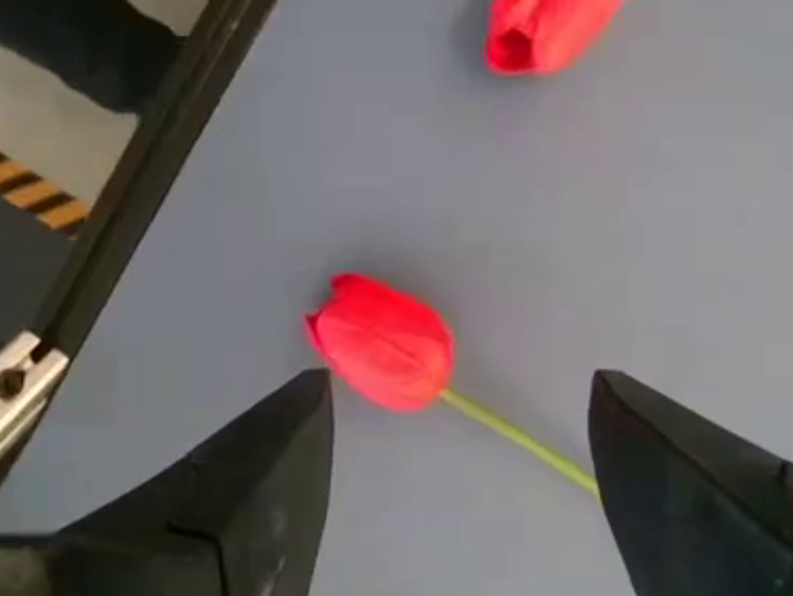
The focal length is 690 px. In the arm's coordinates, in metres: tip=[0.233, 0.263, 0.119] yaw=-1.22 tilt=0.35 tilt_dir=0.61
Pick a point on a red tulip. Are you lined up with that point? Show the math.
Red tulip: pixel (384, 344)
Going straight down, the gripper lands at: (466, 332)
Error right in the image ≈ -0.024 m
Error up in the image ≈ -0.002 m
Image right, in the arm's axes = (cos(yaw), sin(yaw)) = (cos(-1.22), sin(-1.22)) = (0.344, -0.939)
Image up, in the arm's axes = (-sin(yaw), cos(yaw)) = (0.939, 0.344)
Move = error right × image right + error up × image up = -0.024 × (0.344, -0.939) + (-0.002) × (0.939, 0.344) = (-0.010, 0.022) m
Target = tip + move = (0.233, 0.263) + (-0.010, 0.022) = (0.223, 0.285) m
Distance to move = √((-0.010)² + 0.022²) = 0.024 m
Lined up (within 0.02 m)? 0.024 ≥ 0.02, so no
